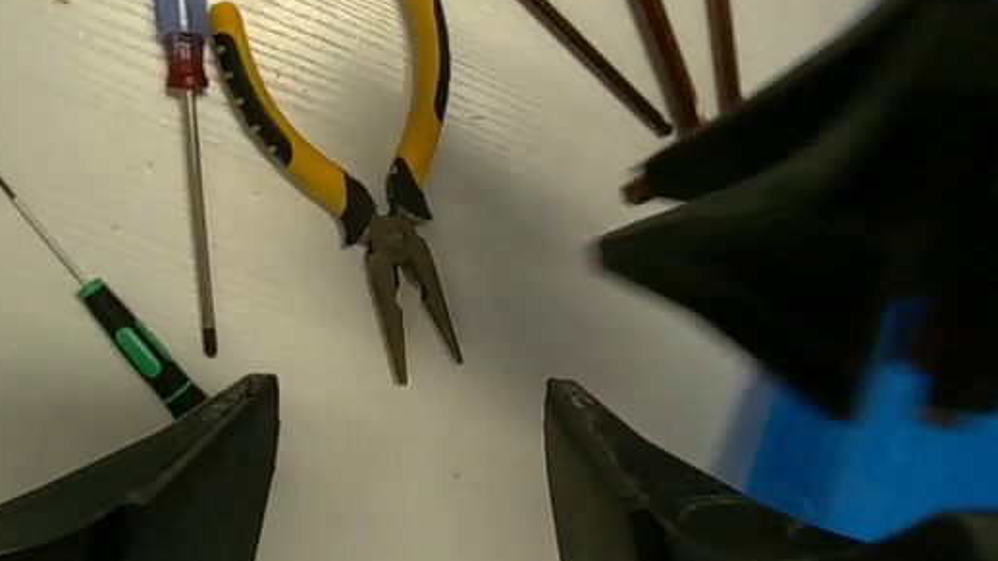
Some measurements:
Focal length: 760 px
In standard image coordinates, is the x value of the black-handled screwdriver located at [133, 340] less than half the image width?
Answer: Yes
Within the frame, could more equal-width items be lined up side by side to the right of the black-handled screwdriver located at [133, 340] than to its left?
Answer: Yes
